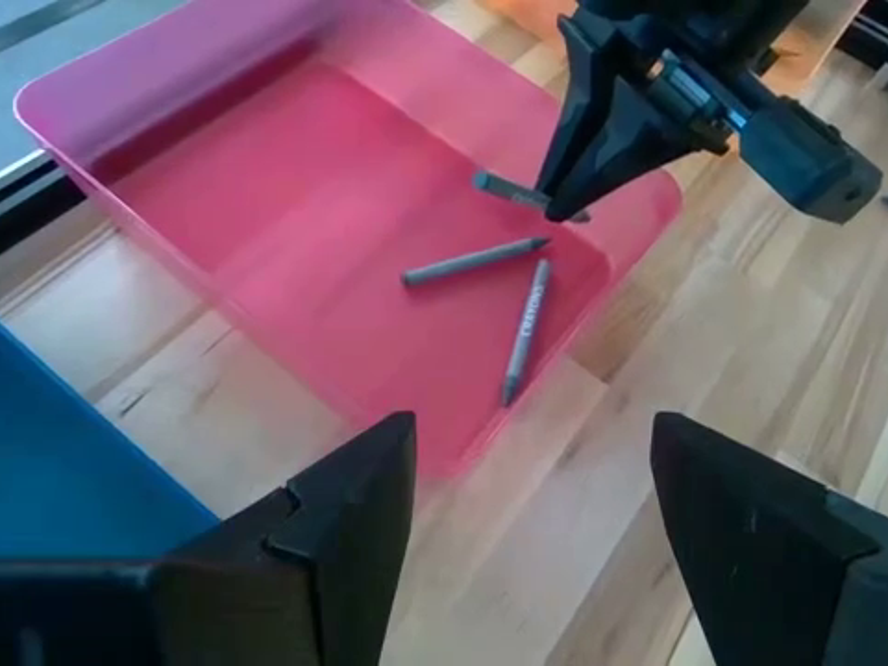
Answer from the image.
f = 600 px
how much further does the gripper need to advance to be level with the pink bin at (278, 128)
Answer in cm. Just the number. 27.7
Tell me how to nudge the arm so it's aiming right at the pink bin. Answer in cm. 13.7 left / 5.2 up
